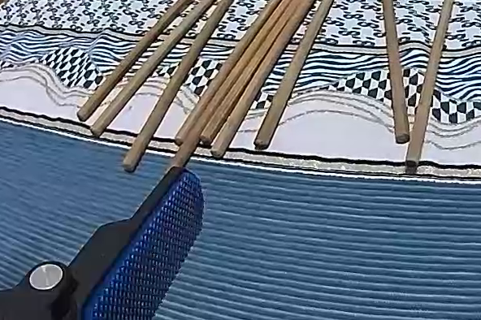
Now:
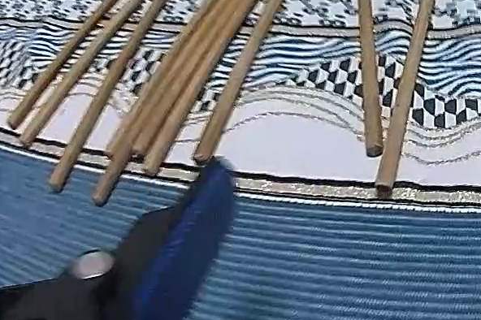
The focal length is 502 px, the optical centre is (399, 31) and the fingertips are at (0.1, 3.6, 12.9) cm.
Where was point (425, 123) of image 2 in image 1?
[442, 119]
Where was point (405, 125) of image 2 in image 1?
[426, 120]
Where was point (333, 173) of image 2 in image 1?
[370, 155]
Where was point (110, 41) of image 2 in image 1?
[170, 52]
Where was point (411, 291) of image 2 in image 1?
[430, 240]
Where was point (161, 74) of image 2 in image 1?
[220, 79]
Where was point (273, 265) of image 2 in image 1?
[317, 222]
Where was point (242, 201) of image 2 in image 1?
[294, 176]
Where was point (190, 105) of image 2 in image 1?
[249, 104]
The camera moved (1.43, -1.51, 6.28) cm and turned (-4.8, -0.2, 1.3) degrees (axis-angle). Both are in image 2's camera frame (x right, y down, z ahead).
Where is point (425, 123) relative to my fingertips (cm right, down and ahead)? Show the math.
Same point in image 1: (442, 119)
Lens distortion: small
With the camera's turn undone = (442, 119) rotated by (4.8, 0.2, -1.3) degrees = (445, 75)
Parallax in y = 75 - 123 = -48 px
Pixels from centre = 75 - 31 = 44 px
Depth = (focal length * move down - pixels from centre * move ahead) / parallax = (502 * (-1.51) - 44 * 6.28) / (-48) = (-758.02 - 276.32) / (-48) = -1034.34 / (-48) = 21.5 cm
Right of the camera = (x - centre x) * depth / focal length = (425 - 399) * 21.5 / 502 = 1.1 cm
Down from the camera = (y - centre y) * depth / focal length = (123 - 31) * 21.5 / 502 = 3.9 cm
Offset = (right, down, depth) - fingertips = (1.1, 3.9, 21.5) - (0.1, 3.6, 12.9) = (1.0, 0.3, 8.6) cm
Would the fingertips close on that exact spot? no
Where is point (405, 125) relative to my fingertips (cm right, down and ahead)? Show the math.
Same point in image 1: (426, 120)
Lens distortion: small
With the camera's turn undone = (426, 120) rotated by (4.8, 0.2, -1.3) degrees = (429, 77)
Parallax in y = 77 - 125 = -48 px
Pixels from centre = 77 - 31 = 46 px
Depth = (focal length * move down - pixels from centre * move ahead) / parallax = (502 * (-1.51) - 46 * 6.28) / (-48) = (-758.02 - 288.88) / (-48) = -1046.9 / (-48) = 21.8 cm
Right of the camera = (x - centre x) * depth / focal length = (405 - 399) * 21.8 / 502 = 0.3 cm
Down from the camera = (y - centre y) * depth / focal length = (125 - 31) * 21.8 / 502 = 4.1 cm
Offset = (right, down, depth) - fingertips = (0.3, 4.1, 21.8) - (0.1, 3.6, 12.9) = (0.2, 0.5, 8.9) cm
Would the fingertips close on that exact spot? no
